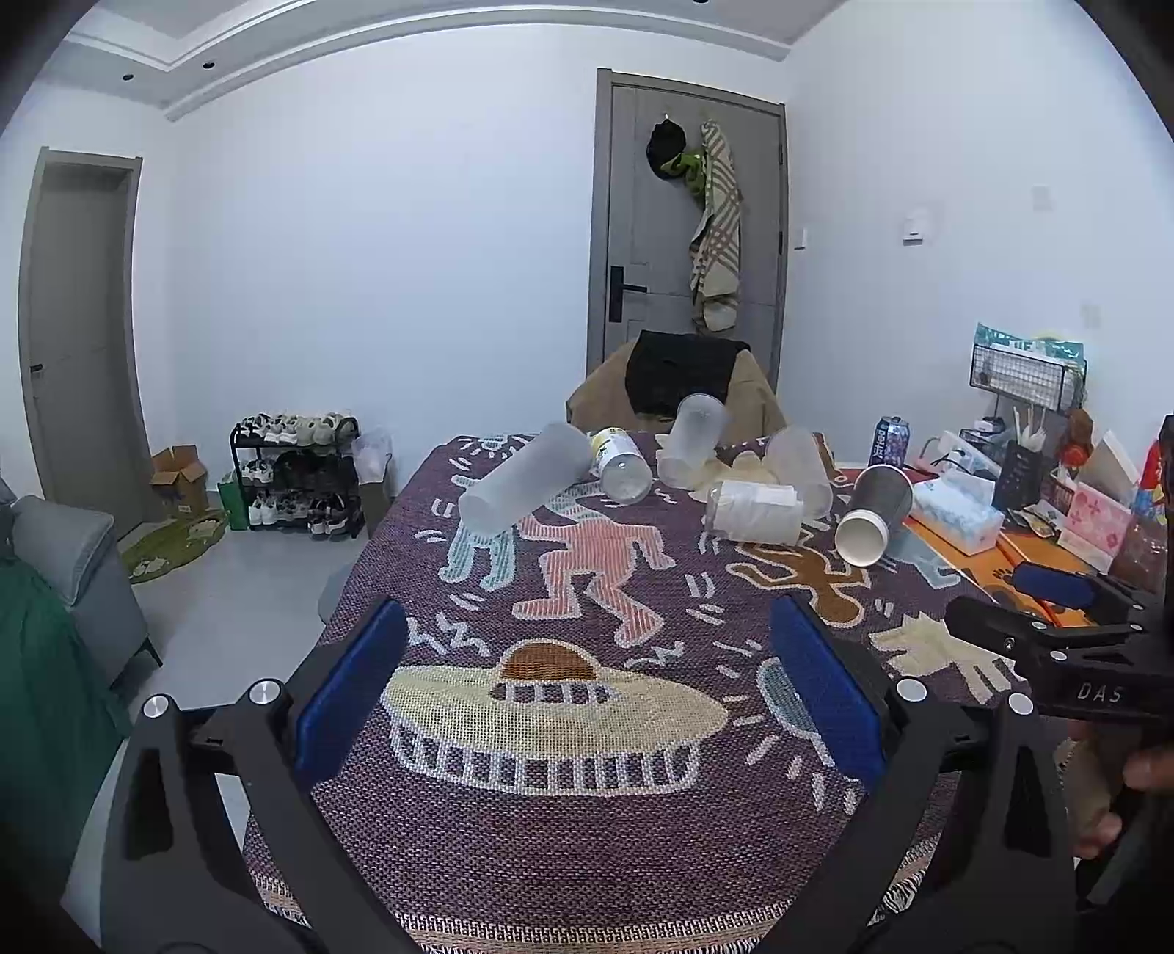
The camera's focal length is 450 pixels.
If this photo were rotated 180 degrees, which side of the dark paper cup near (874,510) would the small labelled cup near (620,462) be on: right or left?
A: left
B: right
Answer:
B
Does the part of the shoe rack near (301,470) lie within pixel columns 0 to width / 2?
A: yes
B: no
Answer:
A
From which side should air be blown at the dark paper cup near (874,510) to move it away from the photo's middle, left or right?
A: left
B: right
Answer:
A
